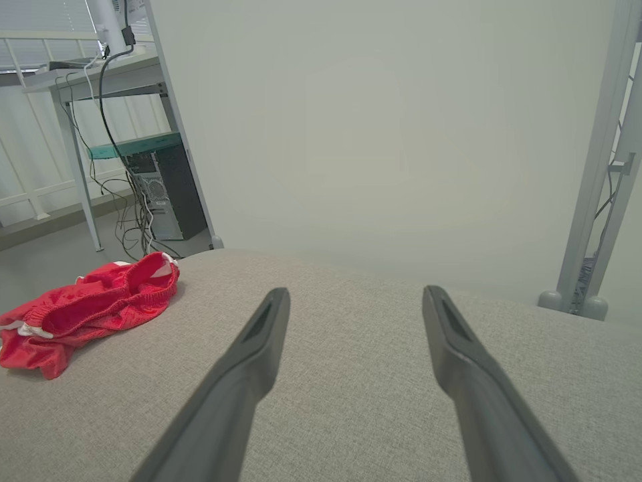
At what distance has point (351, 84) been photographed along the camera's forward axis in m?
0.69

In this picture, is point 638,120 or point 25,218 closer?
point 638,120

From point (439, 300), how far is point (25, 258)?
232.6cm

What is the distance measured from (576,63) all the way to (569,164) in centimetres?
15.0

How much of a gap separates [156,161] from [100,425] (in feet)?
4.79

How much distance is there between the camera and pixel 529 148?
21.46 inches

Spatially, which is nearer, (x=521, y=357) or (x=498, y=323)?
(x=521, y=357)

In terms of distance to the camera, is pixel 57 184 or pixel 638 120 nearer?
pixel 638 120

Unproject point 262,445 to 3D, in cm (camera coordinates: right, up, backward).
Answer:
(-4.6, -15.8, -24.6)

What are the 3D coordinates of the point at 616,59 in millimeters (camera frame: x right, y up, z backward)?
(429, 267, -444)

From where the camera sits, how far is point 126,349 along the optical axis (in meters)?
0.39

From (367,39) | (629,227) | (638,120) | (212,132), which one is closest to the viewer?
(638,120)

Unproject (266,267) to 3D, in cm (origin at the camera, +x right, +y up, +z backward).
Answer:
(-9.1, -4.4, -56.1)

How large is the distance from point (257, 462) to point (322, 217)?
660 millimetres

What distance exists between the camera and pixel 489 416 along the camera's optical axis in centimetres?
6.1

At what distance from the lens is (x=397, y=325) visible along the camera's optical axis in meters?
0.36

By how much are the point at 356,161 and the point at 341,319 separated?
45.5cm

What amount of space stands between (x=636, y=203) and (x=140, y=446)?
2.394ft

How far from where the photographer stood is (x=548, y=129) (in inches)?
20.52

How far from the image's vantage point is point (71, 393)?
0.34m

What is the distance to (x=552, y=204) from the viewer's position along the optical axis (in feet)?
1.80

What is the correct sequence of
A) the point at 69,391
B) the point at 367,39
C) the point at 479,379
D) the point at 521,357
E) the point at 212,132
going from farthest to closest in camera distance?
the point at 212,132 > the point at 367,39 > the point at 69,391 > the point at 521,357 > the point at 479,379

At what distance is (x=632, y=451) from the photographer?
0.628 feet
